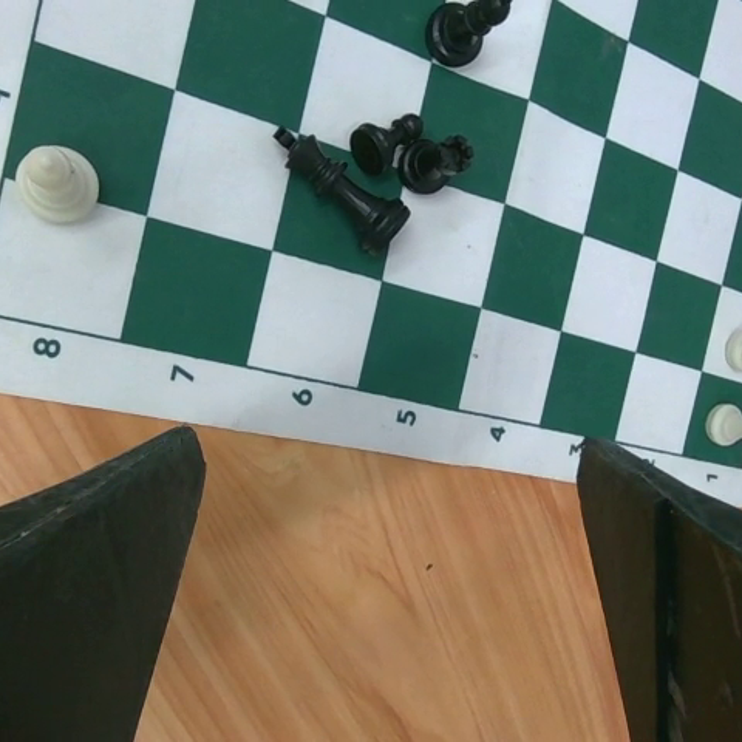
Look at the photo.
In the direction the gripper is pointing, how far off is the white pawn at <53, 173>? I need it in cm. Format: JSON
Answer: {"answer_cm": 6.3}
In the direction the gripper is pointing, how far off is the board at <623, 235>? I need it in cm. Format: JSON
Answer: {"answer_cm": 12.1}
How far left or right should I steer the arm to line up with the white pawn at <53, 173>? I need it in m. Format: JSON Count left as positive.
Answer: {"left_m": 0.086}
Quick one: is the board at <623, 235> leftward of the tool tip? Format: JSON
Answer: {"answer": false}
